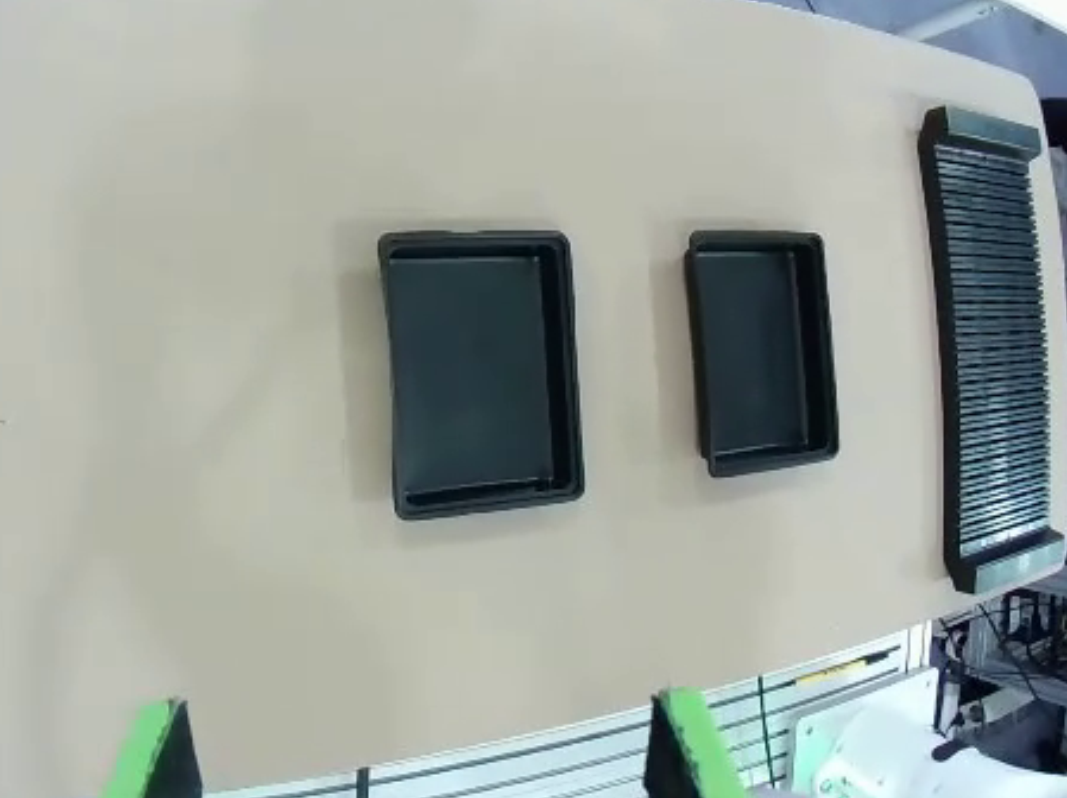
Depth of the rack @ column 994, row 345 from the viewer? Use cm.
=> 73.1 cm
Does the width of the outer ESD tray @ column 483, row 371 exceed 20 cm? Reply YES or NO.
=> NO
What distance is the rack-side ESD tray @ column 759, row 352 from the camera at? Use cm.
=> 66.9 cm
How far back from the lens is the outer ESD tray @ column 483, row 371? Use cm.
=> 60.3 cm
